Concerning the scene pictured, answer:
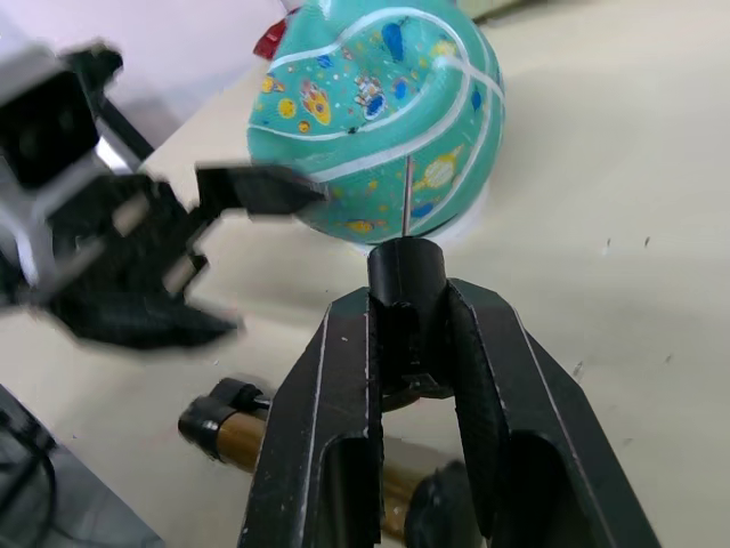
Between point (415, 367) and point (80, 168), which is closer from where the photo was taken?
point (415, 367)

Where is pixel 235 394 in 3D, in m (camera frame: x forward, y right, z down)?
(0.272, -0.079, 0.078)

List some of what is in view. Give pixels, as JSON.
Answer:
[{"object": "needle", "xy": [406, 196]}]

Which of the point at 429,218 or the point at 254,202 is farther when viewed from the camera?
the point at 429,218

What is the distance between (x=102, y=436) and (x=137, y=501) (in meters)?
0.08

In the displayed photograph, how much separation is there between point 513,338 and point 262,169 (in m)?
0.16

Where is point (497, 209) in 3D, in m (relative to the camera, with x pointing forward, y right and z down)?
(0.305, 0.091, -0.040)

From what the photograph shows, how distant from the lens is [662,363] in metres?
0.20

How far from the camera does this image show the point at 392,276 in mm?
91

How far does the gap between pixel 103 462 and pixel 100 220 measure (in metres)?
0.22

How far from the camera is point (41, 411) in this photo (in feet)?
1.28

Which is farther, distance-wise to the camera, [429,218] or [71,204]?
[429,218]

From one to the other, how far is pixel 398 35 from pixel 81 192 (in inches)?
6.84

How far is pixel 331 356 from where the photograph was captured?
2.82 inches

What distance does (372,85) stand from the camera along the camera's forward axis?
0.926 ft

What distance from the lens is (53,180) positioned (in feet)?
0.57

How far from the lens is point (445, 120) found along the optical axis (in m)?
0.23

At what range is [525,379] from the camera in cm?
6.5
